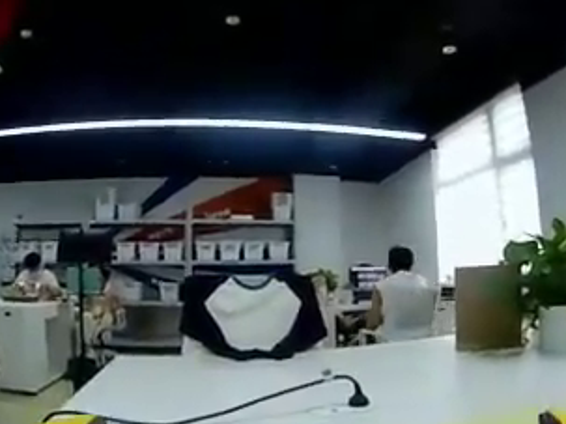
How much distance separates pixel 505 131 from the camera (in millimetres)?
3238

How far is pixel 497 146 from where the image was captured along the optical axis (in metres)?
3.364

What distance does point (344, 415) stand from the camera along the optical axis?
0.577 meters

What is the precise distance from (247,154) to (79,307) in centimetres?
298.7

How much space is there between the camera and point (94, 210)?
5.247 metres

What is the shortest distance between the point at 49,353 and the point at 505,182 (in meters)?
4.627

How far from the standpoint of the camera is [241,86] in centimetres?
342.2

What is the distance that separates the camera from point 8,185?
16.614ft

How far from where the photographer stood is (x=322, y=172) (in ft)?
18.990

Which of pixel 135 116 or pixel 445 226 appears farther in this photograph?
pixel 445 226

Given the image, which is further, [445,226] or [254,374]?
[445,226]

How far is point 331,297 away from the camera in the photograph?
3.407 m

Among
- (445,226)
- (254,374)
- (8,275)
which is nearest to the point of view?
(254,374)

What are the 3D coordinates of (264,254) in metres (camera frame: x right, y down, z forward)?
(-0.256, 0.578, 5.312)

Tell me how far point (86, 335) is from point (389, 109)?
4063 millimetres

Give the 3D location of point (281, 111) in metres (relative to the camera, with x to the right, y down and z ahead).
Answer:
(-0.032, -1.029, 3.927)

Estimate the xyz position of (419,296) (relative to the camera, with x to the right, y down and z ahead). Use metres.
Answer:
(1.021, 0.627, 2.780)

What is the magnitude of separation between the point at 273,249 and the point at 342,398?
4.685 meters

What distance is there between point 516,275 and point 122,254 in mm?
5020

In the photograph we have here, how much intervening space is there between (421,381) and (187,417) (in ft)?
1.601

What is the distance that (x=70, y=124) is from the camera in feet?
11.970

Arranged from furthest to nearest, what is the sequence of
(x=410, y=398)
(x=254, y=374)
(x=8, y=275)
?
(x=8, y=275), (x=254, y=374), (x=410, y=398)
